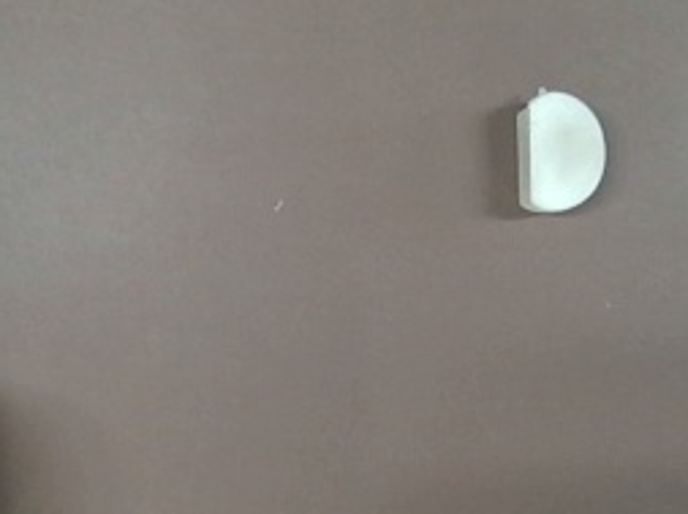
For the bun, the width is 4.8 cm.
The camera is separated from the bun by 56.4 cm.
